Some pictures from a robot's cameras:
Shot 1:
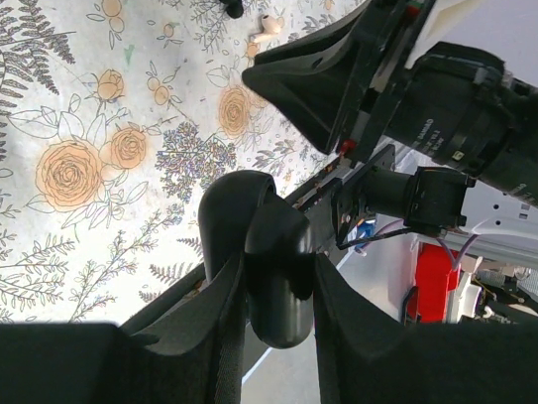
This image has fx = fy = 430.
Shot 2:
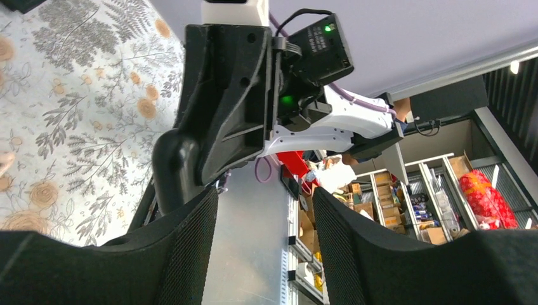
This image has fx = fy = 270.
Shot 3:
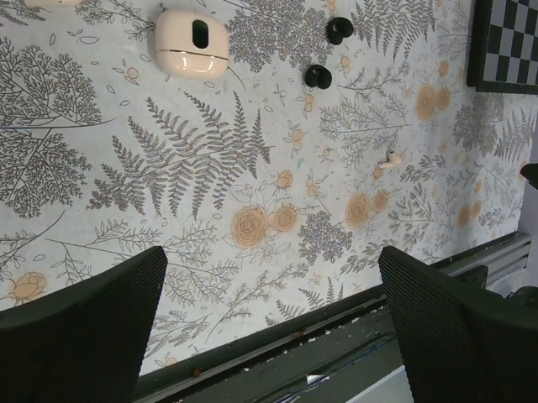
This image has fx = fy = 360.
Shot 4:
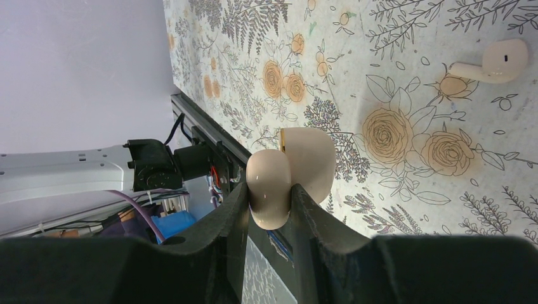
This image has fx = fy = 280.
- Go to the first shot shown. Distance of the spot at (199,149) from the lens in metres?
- From the look of it, the spot at (199,149) is 0.33 m from the camera.
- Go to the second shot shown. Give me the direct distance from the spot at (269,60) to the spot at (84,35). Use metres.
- The actual distance between the spot at (269,60) and the spot at (84,35) is close to 0.36 m.
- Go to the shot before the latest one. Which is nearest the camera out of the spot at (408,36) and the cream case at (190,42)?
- Between the spot at (408,36) and the cream case at (190,42), the one that comes first in depth is the cream case at (190,42).
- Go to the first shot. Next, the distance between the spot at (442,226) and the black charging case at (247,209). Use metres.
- Straight-line distance, the spot at (442,226) to the black charging case at (247,209): 0.43 m.
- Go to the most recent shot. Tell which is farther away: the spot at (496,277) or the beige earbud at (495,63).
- Measured from the camera, the farther of the spot at (496,277) and the beige earbud at (495,63) is the beige earbud at (495,63).
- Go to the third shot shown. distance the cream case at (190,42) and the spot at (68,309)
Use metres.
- The estimated distance from the spot at (68,309) to the cream case at (190,42) is 0.22 m.
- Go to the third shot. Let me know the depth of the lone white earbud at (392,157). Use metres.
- The distance between the lens and the lone white earbud at (392,157) is 0.42 m.
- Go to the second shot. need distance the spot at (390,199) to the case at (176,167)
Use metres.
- The spot at (390,199) and the case at (176,167) sit about 4.26 m from each other.
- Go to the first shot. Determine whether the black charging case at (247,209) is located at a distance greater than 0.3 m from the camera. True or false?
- False.
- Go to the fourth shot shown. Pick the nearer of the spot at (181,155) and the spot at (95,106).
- From the camera's viewpoint, the closer of the spot at (181,155) and the spot at (95,106) is the spot at (181,155).
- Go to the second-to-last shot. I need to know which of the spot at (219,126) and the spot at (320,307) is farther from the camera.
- As for the spot at (219,126) and the spot at (320,307), the farther away is the spot at (320,307).
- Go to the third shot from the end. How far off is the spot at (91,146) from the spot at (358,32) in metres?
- Between the spot at (358,32) and the spot at (91,146), the distance is 0.61 m.
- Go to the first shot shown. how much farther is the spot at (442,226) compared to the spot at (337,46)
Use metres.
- Along the depth axis, the spot at (442,226) lies beyond the spot at (337,46) by 0.28 m.
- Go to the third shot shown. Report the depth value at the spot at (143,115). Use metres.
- From the lens, the spot at (143,115) is about 0.27 m away.
